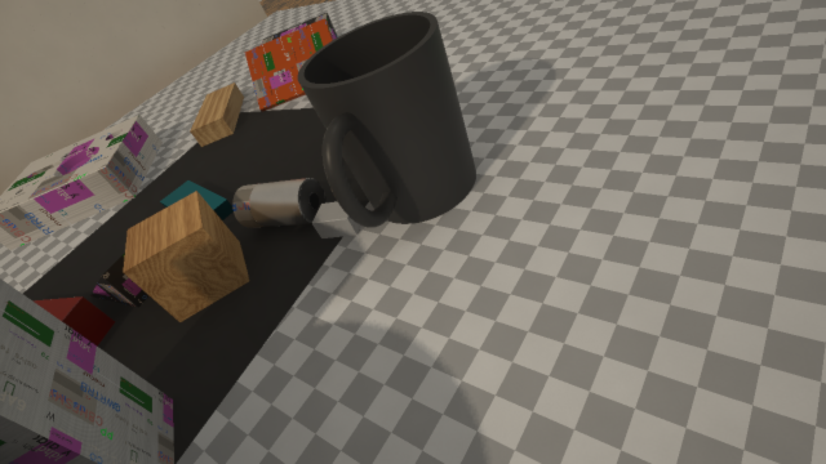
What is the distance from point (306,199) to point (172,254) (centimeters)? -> 9.2
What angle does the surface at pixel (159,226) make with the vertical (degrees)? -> 90
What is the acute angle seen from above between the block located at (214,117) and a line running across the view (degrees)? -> 80
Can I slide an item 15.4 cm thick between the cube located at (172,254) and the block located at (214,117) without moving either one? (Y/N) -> Y
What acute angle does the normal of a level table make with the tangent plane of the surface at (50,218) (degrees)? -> 0
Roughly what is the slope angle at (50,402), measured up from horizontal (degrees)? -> 90
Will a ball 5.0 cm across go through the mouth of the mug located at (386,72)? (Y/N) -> Y
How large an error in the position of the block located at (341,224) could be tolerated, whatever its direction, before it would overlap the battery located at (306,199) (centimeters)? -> 0.7
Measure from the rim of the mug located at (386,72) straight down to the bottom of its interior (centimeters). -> 9.6
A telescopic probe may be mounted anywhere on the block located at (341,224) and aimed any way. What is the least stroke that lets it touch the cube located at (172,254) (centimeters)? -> 5.7
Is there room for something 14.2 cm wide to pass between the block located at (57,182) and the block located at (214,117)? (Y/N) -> N
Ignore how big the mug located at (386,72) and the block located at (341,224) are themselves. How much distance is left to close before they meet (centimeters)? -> 0.6
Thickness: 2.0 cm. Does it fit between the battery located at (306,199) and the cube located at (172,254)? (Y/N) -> N
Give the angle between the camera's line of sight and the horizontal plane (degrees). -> 39
